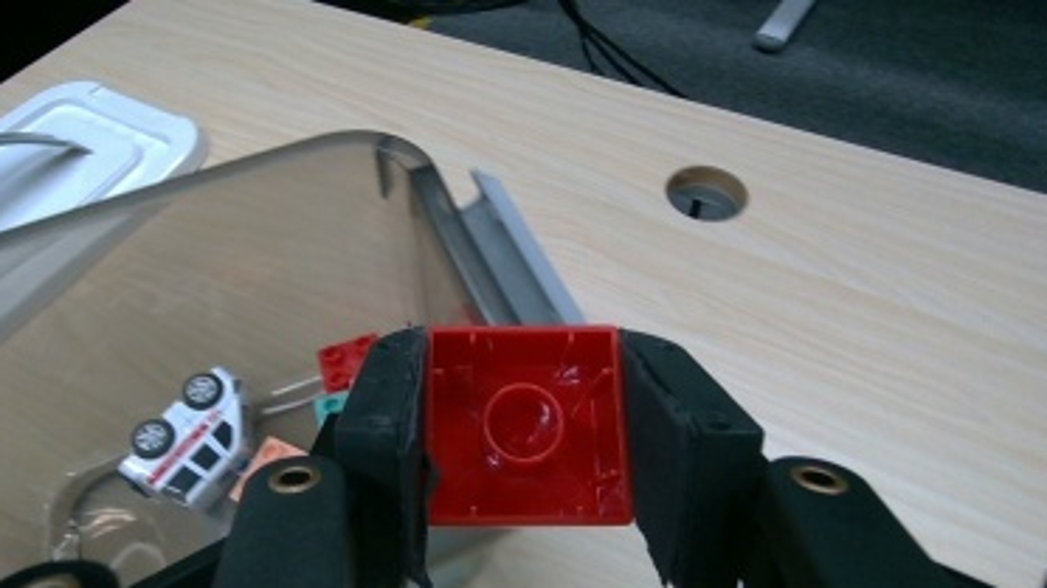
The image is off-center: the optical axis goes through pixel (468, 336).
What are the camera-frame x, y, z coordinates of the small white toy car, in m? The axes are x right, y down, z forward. (-0.122, 0.042, 0.262)
